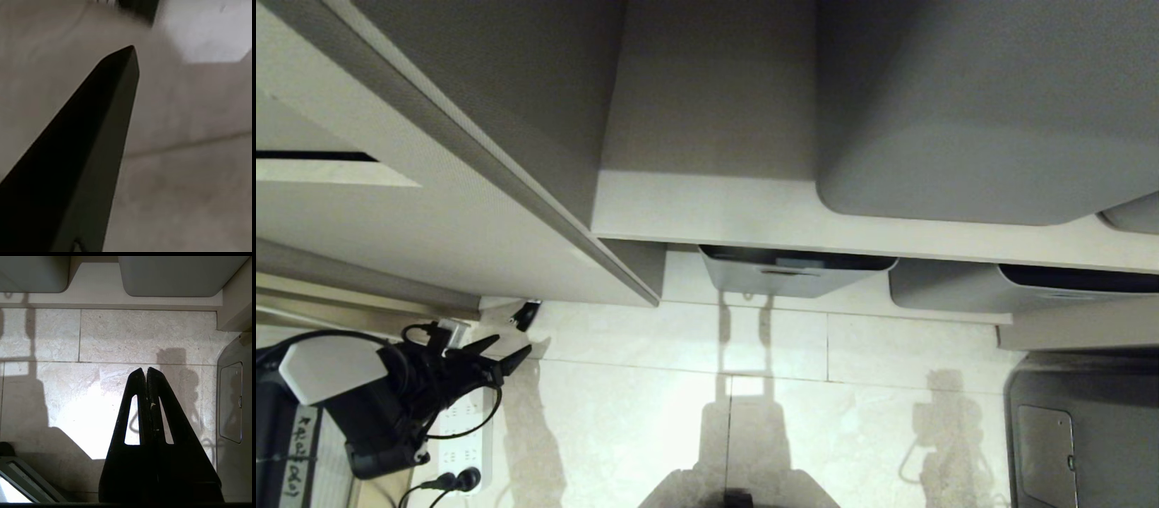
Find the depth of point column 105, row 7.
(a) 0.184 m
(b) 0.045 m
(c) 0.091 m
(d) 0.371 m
a

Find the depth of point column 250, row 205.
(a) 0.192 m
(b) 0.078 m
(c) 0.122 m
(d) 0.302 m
a

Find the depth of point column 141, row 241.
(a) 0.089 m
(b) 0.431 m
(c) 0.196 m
c

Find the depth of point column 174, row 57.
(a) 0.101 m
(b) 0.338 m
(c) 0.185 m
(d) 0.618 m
c

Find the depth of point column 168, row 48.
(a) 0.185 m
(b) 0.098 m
a

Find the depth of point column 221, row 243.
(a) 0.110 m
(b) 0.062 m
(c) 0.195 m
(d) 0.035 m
c

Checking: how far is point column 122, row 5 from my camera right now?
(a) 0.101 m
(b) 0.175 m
b

